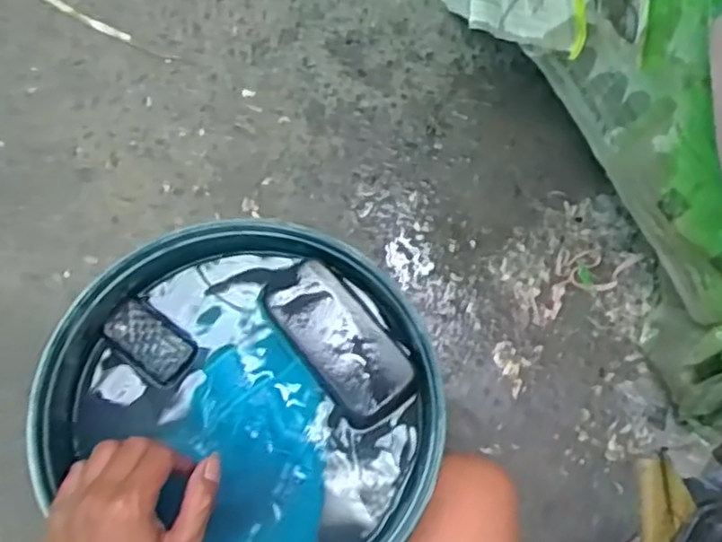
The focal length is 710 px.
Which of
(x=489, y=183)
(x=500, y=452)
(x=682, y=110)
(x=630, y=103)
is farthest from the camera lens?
(x=489, y=183)

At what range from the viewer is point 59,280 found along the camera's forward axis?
87.2cm

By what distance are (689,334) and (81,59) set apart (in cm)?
84.0

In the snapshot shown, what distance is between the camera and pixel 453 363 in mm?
871

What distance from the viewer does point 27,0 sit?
38.61 inches

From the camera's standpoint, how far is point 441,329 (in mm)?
877

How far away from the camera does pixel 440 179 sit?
37.20 inches

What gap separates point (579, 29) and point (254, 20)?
0.47m

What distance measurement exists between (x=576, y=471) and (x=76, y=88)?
2.649 feet

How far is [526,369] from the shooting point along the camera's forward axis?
0.87m

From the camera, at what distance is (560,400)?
86.9 cm

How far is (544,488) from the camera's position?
2.763 ft

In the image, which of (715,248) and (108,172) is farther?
(108,172)

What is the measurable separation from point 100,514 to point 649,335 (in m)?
0.67

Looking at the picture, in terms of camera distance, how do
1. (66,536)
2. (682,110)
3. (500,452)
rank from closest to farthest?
(66,536) < (682,110) < (500,452)

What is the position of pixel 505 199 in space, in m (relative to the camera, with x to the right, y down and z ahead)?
(0.190, -0.094, 0.936)

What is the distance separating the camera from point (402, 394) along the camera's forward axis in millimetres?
575

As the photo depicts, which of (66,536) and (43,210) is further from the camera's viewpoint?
(43,210)

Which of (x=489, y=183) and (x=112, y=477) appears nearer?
(x=112, y=477)

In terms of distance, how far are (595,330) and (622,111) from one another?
27.7 centimetres

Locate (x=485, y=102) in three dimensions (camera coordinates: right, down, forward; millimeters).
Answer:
(170, -231, 973)

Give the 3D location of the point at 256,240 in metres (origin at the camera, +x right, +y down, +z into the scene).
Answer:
(-0.086, -0.025, 0.583)

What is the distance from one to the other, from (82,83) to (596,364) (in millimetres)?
765
